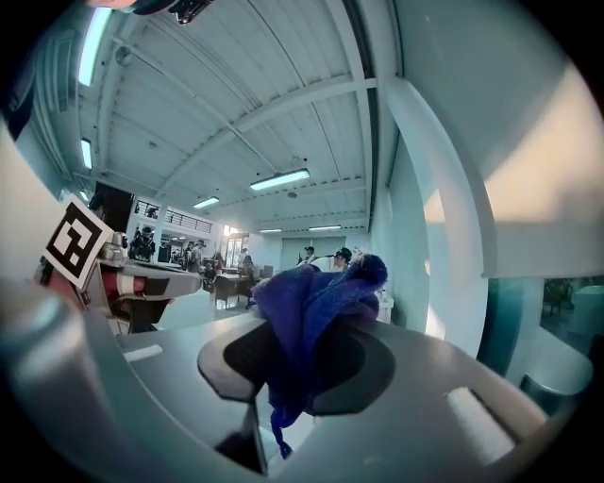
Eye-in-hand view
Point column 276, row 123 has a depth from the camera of 1.6 m.
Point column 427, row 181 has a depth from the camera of 0.6 m.
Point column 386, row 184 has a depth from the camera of 2.2 m.
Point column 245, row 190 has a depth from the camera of 3.3 m.
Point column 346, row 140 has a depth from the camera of 1.8 m.
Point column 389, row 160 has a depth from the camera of 1.7 m.
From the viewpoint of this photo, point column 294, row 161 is 2.3 m away.
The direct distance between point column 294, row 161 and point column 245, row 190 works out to 1.6 m.
